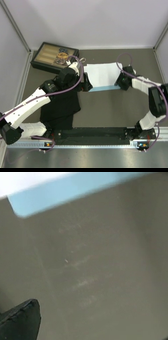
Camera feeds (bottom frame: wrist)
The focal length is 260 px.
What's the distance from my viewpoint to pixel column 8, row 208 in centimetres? 34.3cm
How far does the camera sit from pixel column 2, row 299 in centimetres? 34.1cm
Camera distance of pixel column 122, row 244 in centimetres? 40.5cm
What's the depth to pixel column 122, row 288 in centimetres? 40.6cm
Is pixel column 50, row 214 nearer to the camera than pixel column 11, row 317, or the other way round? pixel column 11, row 317
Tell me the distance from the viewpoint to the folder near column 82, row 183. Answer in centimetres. 38.0cm
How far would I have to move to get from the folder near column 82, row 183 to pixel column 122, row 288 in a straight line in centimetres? 16.9cm
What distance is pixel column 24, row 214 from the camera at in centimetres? 35.1cm
